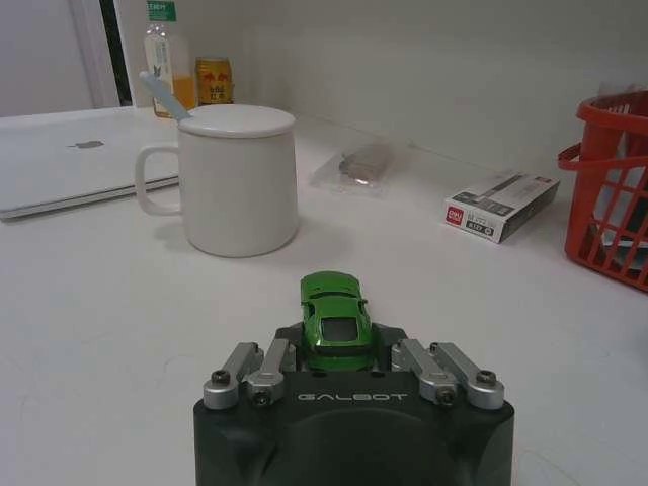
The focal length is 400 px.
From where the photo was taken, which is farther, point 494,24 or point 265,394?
point 494,24

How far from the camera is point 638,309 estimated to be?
26.2cm

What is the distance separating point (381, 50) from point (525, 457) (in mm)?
556

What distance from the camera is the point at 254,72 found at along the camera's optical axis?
0.830 metres

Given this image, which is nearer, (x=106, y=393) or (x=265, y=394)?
(x=265, y=394)

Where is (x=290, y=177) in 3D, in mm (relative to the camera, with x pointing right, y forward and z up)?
(-22, 296, 52)

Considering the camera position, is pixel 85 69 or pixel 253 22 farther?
pixel 85 69

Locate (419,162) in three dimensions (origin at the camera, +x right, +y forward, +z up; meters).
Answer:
(0.132, 0.520, 0.111)

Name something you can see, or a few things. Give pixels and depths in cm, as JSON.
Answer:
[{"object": "car", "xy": [334, 319], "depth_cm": 20.1}, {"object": "laptop", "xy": [71, 163], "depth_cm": 43.5}, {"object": "white mug", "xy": [238, 182], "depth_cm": 27.2}]

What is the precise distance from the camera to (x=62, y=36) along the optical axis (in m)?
1.860

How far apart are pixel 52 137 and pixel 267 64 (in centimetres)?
43.0

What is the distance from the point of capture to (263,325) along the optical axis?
0.236 metres

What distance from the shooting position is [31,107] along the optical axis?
6.187 ft

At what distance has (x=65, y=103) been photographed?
1959 mm

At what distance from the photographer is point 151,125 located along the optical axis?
0.596 meters

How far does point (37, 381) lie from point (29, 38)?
2226mm

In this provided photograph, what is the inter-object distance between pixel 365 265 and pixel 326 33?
50.6 cm

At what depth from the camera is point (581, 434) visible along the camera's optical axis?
0.588 ft
